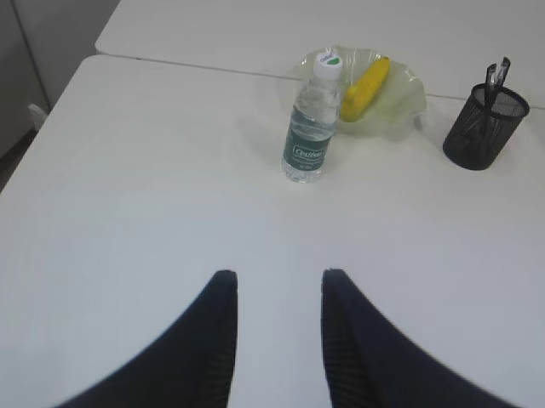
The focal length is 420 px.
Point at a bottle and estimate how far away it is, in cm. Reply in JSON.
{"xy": [317, 106], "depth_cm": 49.6}
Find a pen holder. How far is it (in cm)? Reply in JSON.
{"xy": [481, 131], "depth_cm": 60.8}
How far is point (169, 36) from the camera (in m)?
0.79
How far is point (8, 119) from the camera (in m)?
1.38
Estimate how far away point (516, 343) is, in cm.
46.1
